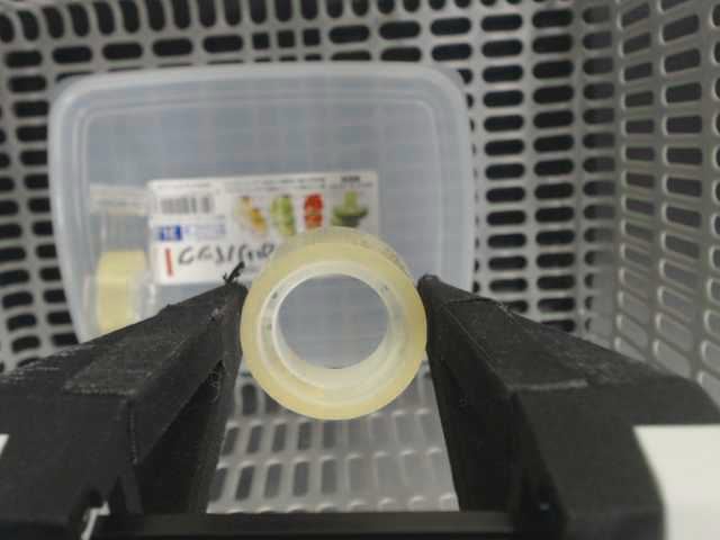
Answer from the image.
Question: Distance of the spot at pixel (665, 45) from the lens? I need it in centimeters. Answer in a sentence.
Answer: The depth of the spot at pixel (665, 45) is 35.4 centimeters.

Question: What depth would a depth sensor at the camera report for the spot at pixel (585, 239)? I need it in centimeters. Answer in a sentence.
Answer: From the lens, the spot at pixel (585, 239) is about 44.3 centimeters away.

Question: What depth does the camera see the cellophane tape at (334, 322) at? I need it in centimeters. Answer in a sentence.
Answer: Looking through the camera, the cellophane tape at (334, 322) is about 37.1 centimeters away.

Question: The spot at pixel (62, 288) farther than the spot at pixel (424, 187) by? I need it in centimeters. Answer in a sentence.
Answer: The additional distance from the camera to the spot at pixel (62, 288), beyond the spot at pixel (424, 187), is 8.5 centimeters.

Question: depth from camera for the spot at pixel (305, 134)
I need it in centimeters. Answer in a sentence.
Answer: The depth of the spot at pixel (305, 134) is 35.2 centimeters.

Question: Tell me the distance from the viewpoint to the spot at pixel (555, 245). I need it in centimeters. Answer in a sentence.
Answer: In camera coordinates, the spot at pixel (555, 245) has a depth of 44.2 centimeters.

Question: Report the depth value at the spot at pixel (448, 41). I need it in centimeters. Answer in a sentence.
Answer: The z-distance from the camera to the spot at pixel (448, 41) is 41.1 centimeters.

